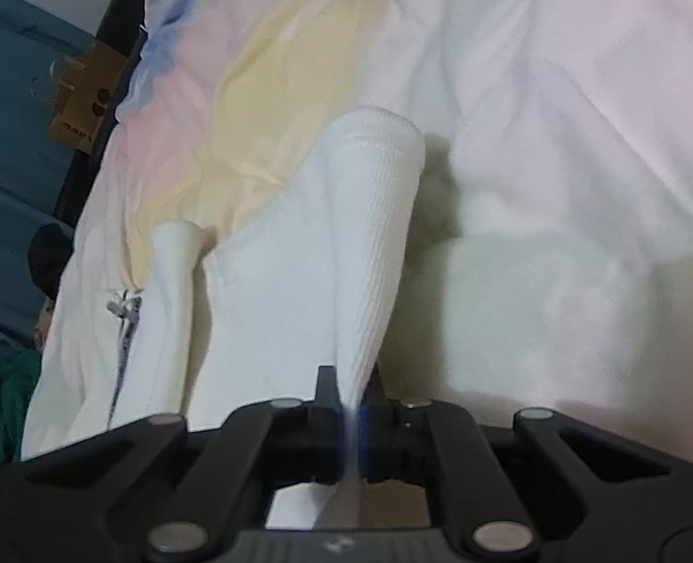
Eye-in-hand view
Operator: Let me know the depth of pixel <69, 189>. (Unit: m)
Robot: 1.705 meters
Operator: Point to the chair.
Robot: no chair in view
